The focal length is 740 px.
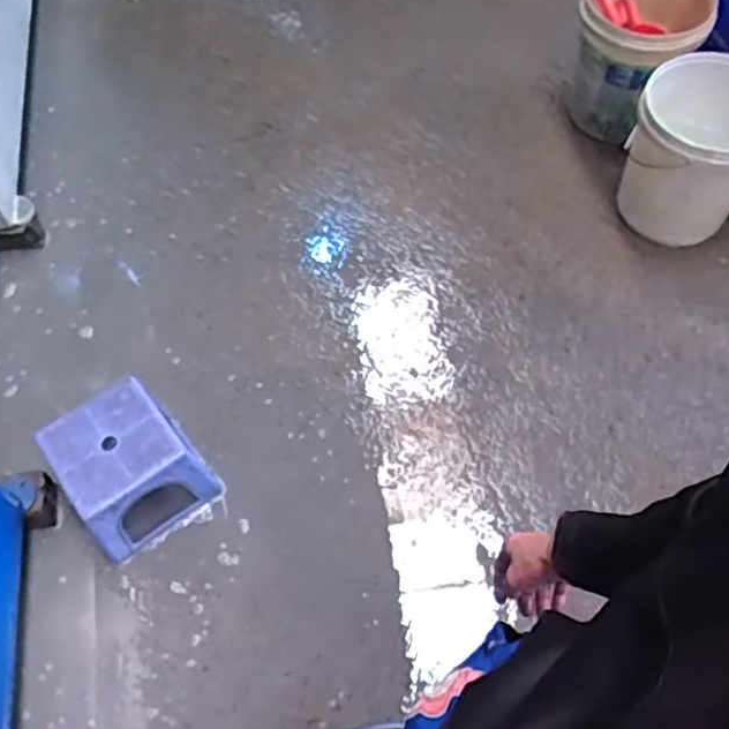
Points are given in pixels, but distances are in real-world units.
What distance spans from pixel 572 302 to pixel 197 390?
909 millimetres

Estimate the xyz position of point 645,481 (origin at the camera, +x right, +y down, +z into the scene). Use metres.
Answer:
(0.596, 0.248, 1.560)

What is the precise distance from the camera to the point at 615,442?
1.587 m

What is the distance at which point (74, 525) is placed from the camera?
151.5 cm

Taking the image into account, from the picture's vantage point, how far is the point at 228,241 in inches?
73.77

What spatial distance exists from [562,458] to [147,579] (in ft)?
2.872

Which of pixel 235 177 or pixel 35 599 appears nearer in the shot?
pixel 35 599

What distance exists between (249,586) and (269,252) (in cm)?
83.1

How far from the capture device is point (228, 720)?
133.4 centimetres

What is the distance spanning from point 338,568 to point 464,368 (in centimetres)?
52.2

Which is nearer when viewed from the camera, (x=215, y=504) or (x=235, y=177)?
(x=215, y=504)

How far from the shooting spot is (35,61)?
2.016 m

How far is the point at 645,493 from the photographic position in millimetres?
1556

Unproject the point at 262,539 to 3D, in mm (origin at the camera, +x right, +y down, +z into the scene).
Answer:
(-205, 352, 1499)

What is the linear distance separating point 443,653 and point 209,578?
474 mm

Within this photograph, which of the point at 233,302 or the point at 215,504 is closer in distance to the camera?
the point at 215,504

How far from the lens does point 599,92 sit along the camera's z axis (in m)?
1.985

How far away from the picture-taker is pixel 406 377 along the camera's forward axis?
1.656m

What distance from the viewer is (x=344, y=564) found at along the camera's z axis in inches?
58.16

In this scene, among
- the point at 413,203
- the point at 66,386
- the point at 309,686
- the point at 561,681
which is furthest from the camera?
the point at 413,203

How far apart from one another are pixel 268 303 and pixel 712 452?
1.057 m

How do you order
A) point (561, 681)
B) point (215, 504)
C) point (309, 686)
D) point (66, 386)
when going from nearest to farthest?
1. point (561, 681)
2. point (309, 686)
3. point (215, 504)
4. point (66, 386)

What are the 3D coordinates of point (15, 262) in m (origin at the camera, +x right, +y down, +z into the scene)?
(-0.847, -0.248, 1.822)
